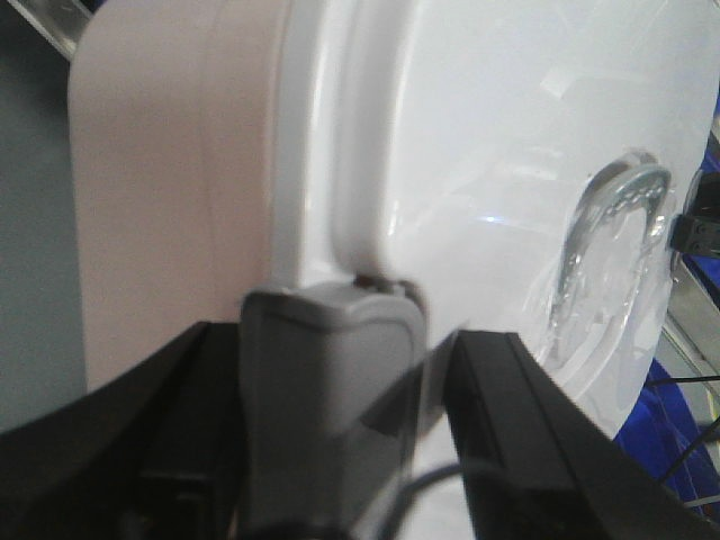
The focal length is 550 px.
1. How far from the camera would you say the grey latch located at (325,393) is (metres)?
0.09 metres
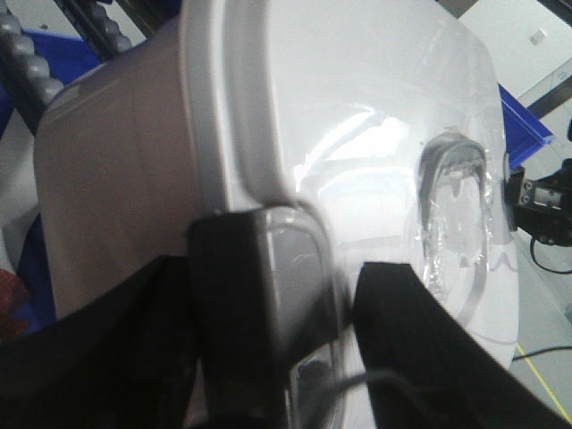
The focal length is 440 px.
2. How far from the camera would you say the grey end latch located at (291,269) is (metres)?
0.10 metres
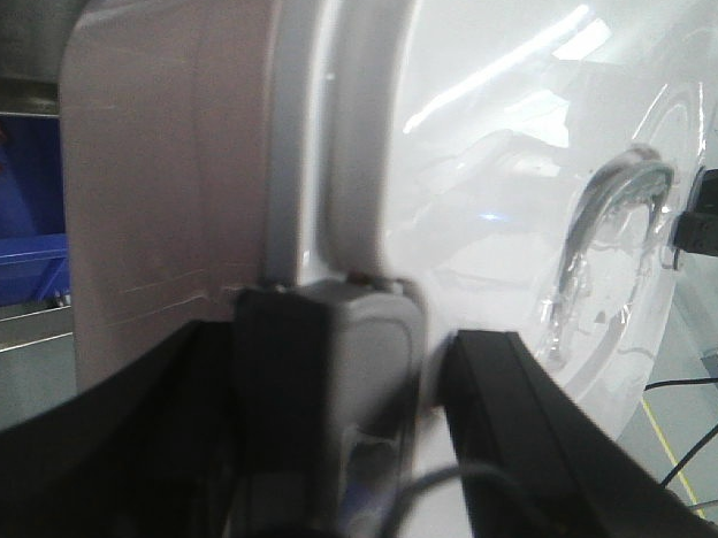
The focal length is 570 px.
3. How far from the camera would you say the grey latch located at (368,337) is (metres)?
0.09 metres
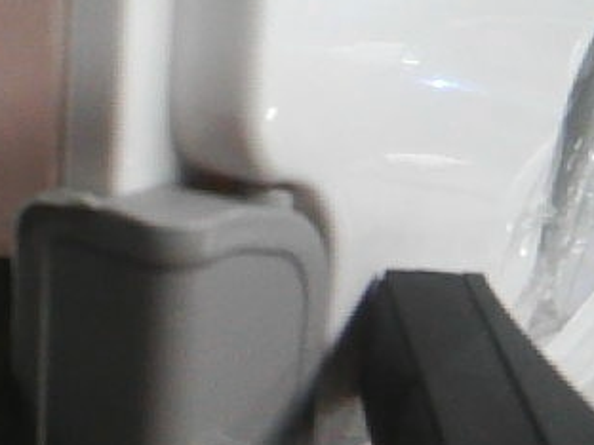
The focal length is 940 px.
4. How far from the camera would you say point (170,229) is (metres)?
0.08 metres
